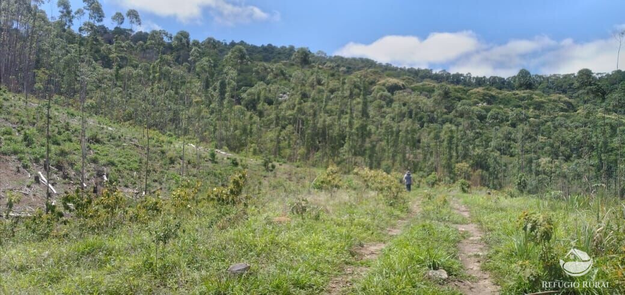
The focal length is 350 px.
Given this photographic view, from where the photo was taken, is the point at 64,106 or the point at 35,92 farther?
the point at 35,92

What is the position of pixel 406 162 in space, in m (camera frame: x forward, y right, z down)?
(35.91, 9.67, 1.58)

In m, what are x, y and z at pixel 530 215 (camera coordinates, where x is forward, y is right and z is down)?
(3.77, 2.36, 0.74)

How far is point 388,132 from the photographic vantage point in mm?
37094

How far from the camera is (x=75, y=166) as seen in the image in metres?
14.8

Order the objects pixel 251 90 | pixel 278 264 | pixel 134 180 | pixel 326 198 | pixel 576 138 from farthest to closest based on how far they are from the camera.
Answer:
pixel 251 90 > pixel 576 138 > pixel 134 180 > pixel 326 198 > pixel 278 264

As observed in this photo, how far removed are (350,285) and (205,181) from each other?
14.8m

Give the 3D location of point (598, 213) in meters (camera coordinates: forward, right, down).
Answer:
(4.16, 3.40, 0.79)

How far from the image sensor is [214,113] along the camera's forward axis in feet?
120

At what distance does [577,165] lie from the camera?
20859mm

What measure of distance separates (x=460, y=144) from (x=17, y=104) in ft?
123

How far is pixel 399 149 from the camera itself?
36.5m

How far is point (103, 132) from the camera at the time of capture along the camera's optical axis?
20781 millimetres

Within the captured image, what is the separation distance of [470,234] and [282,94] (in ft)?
147

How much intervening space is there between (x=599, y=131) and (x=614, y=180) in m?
12.3

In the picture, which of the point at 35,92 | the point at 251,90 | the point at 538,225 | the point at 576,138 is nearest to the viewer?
the point at 538,225

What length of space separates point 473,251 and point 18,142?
58.3ft

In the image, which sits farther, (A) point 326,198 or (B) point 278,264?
(A) point 326,198

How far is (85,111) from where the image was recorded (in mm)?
27203

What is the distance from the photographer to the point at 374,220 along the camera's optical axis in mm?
7508

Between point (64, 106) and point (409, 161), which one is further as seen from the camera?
point (409, 161)

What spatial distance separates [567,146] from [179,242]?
32.1 metres

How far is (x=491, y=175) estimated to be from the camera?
114 ft
